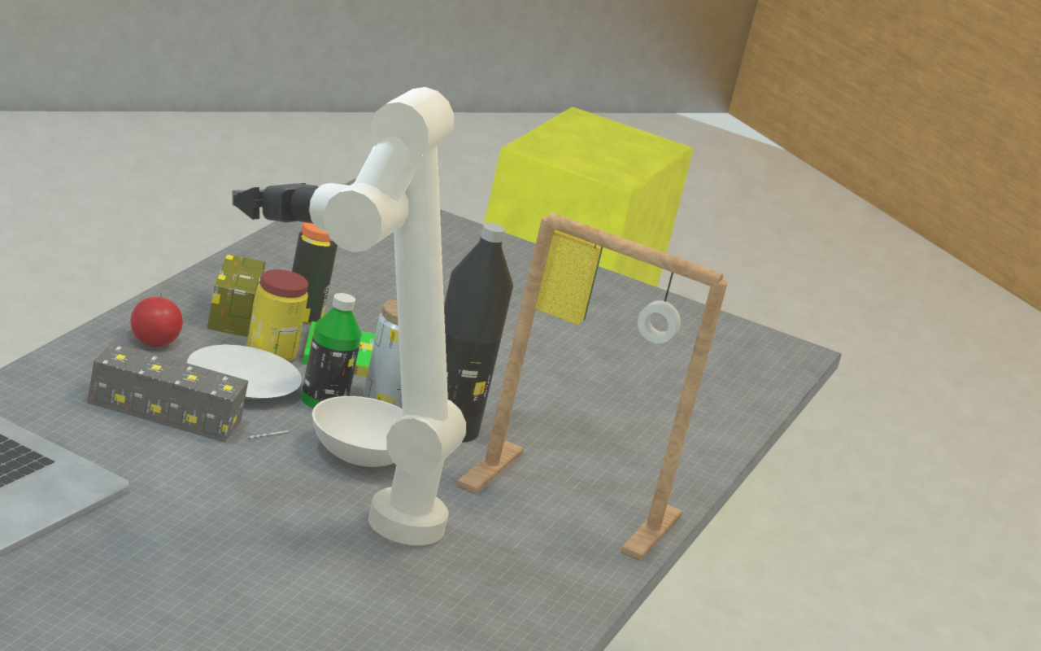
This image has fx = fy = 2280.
In camera coordinates, the jar @ [278, 313] has a depth of 3.26 m.
The bottle @ [333, 353] sits 3.16 m from the camera.
The plate @ [250, 368] is at a depth of 3.26 m.
Out of the box @ [235, 294] and the point at [188, 629], the one further from the camera is the box @ [235, 294].
The 3D distance between the bottle @ [333, 353] and the box @ [235, 294] comes to 0.25 m.
When the point at [702, 338] and the point at [639, 299] are compared by camera distance, the farther is the point at [639, 299].
